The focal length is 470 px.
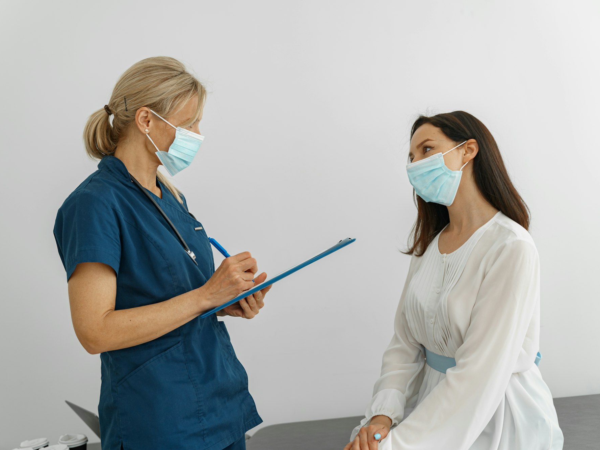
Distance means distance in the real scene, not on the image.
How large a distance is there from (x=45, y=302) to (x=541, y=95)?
3085 mm

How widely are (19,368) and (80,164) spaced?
4.00ft

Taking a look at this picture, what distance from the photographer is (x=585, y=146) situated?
2.77m

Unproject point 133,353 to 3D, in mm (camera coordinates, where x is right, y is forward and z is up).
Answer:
(-446, 1244, -346)

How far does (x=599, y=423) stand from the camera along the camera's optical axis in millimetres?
2216

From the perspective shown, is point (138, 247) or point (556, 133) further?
point (556, 133)

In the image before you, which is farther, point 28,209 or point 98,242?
point 28,209

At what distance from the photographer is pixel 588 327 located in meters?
2.85

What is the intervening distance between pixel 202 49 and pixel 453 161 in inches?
66.9

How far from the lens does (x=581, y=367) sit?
286 cm

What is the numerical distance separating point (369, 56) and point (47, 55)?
1.81 m

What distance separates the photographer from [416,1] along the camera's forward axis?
2707 mm

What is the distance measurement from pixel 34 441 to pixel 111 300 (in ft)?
4.98

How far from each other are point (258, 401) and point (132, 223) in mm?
1845

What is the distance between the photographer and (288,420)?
2.80 m

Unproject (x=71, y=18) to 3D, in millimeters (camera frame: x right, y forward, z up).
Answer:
(-1278, 2580, 1155)

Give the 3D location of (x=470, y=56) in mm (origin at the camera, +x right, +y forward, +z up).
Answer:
(988, 2738, 977)

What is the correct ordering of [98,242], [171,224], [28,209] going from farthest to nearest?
[28,209], [171,224], [98,242]

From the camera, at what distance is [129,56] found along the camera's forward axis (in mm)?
2613

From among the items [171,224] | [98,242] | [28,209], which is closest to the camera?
[98,242]

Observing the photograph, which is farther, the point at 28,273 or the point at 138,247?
the point at 28,273

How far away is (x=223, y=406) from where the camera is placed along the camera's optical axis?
1367mm

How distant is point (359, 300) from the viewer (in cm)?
275
